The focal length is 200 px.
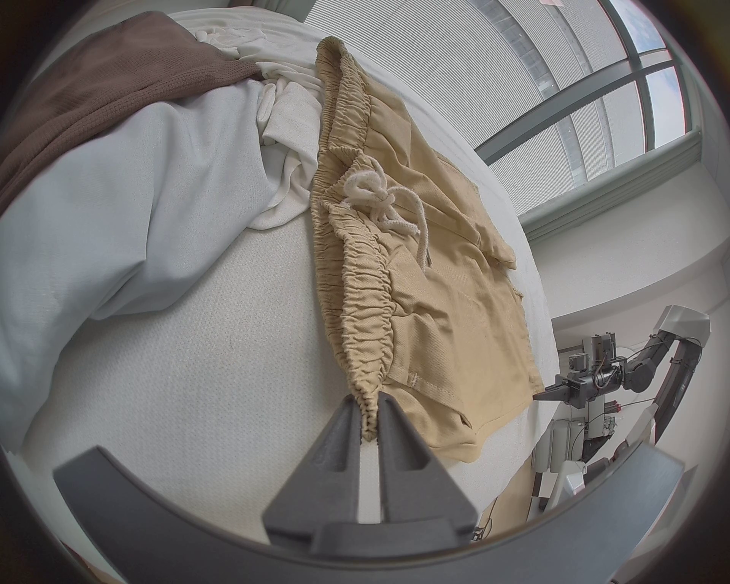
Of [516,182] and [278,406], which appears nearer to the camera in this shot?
[278,406]

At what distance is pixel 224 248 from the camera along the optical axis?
89mm

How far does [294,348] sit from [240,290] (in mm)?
43

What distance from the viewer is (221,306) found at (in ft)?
0.281

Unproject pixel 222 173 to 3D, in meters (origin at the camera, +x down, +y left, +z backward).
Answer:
(-0.063, 0.075, -0.080)

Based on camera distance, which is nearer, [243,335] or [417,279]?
[243,335]

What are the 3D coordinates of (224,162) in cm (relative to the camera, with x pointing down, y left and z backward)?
(-7.0, 7.5, -8.0)

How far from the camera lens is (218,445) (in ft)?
0.205

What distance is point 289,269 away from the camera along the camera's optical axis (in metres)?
0.114

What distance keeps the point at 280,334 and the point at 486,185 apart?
795 millimetres

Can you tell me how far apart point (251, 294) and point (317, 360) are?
51 millimetres

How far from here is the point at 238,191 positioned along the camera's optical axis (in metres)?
0.089

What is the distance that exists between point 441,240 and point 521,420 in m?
0.349

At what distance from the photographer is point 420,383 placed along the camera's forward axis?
0.334 ft

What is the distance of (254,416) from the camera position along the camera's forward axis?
77mm

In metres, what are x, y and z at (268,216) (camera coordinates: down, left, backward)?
(-0.048, 0.060, -0.112)

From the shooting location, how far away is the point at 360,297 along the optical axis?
0.095m

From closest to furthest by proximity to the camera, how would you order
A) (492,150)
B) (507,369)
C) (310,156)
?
(310,156), (507,369), (492,150)

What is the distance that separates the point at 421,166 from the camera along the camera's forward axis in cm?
20.2

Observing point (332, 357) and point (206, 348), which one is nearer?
point (206, 348)

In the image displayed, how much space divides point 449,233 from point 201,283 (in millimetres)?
231

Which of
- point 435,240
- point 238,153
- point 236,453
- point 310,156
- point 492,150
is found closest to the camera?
point 236,453

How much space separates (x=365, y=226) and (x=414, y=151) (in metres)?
0.151
